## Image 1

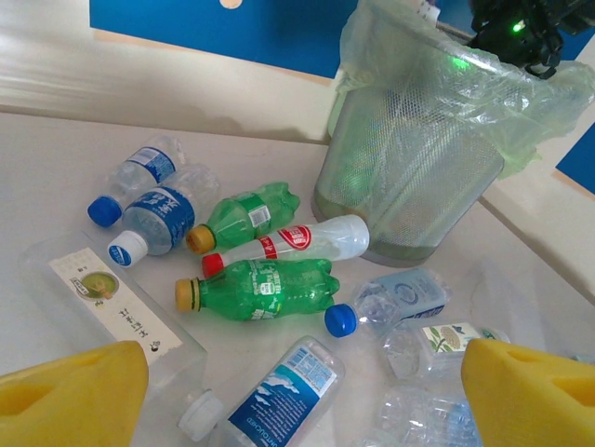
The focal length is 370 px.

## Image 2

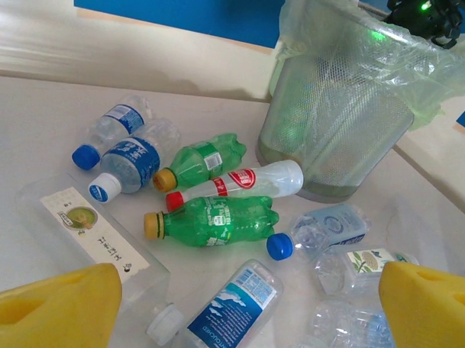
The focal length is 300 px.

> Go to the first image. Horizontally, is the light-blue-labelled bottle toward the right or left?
left
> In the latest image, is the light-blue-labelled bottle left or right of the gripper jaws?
left
